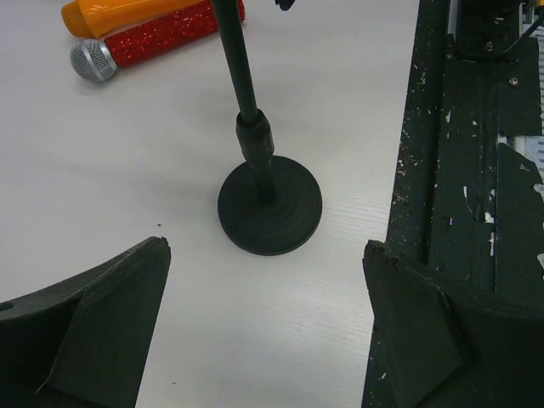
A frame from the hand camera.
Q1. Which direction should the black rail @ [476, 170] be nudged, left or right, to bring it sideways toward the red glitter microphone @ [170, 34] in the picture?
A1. left

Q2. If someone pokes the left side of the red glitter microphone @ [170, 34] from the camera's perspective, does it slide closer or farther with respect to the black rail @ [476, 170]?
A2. closer

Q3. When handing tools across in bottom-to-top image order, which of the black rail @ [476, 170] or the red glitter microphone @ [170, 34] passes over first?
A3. the black rail

